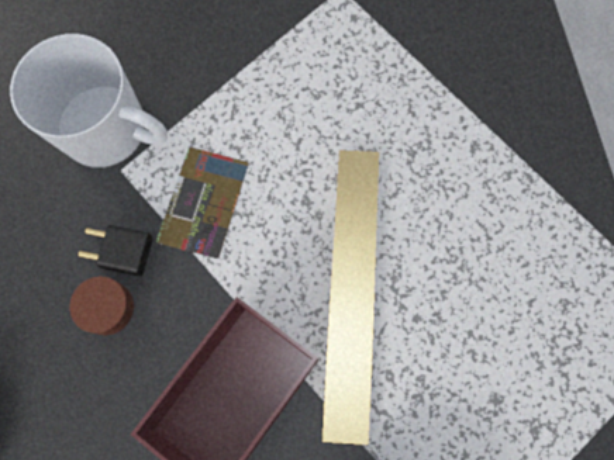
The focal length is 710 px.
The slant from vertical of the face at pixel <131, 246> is 90 deg.
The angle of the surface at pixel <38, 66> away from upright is 3 deg.
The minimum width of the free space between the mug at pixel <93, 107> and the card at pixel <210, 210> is 2.7 cm.
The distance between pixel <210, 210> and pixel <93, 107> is 13.8 cm.
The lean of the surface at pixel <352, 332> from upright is 90 deg.
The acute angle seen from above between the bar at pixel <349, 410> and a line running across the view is 86 deg.
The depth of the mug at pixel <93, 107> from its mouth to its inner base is 8.4 cm.
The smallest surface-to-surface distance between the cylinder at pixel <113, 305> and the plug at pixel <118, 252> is 0.7 cm.
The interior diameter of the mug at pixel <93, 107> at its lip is 8.0 cm.
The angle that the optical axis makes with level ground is 78 deg.
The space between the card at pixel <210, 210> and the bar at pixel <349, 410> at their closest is 7.5 cm.
